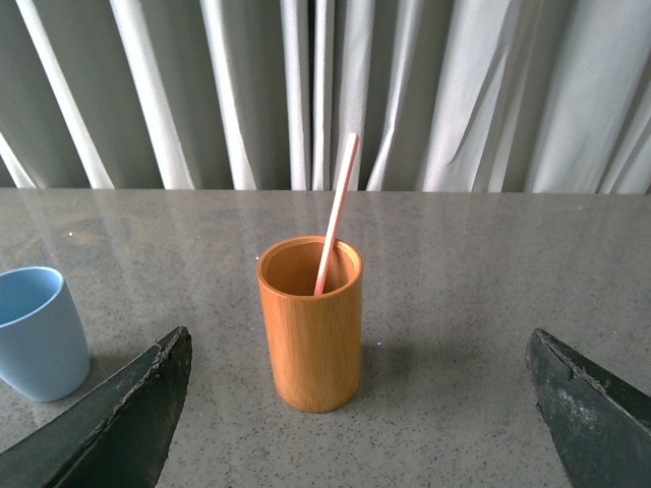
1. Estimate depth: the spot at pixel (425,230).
59.0cm.
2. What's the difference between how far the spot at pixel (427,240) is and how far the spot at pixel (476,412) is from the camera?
22.5cm.
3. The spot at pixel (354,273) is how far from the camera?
31.5cm.
